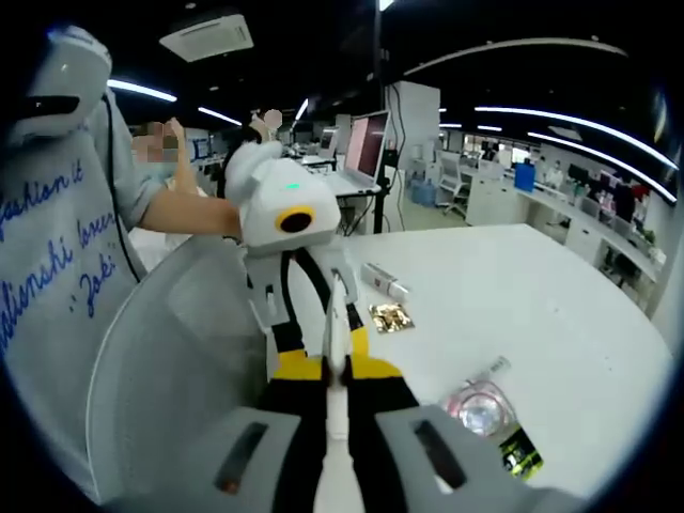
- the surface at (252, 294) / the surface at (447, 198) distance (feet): 11.9
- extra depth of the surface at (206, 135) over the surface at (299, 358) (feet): 13.3
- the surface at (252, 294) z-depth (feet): 0.6
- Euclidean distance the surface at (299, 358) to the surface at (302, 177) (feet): 0.4
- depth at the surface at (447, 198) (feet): 10.5
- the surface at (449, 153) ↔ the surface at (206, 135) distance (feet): 17.3
